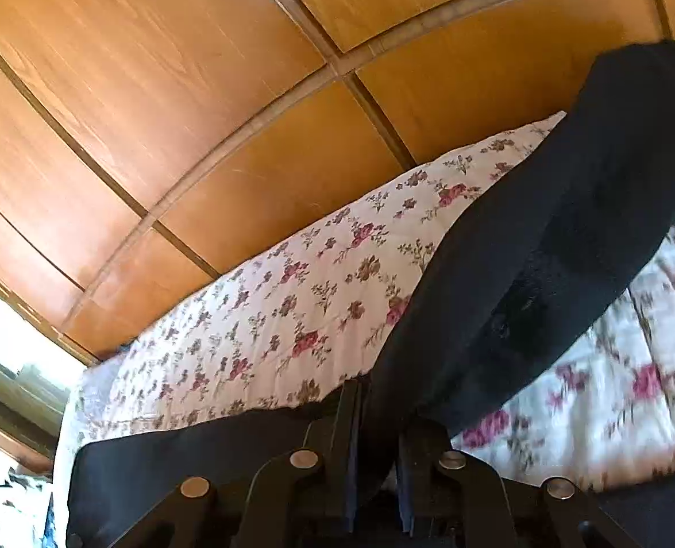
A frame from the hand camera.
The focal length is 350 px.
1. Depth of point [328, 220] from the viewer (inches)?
Approx. 16.8 inches
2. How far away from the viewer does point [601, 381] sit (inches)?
Approx. 5.3 inches
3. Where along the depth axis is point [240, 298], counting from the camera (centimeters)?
Approx. 44.9 centimeters
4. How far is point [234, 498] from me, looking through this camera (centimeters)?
Approx. 6.7 centimeters
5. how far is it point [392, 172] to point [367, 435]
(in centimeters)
Approx. 35.9 centimeters
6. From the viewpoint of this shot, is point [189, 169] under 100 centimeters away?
Yep
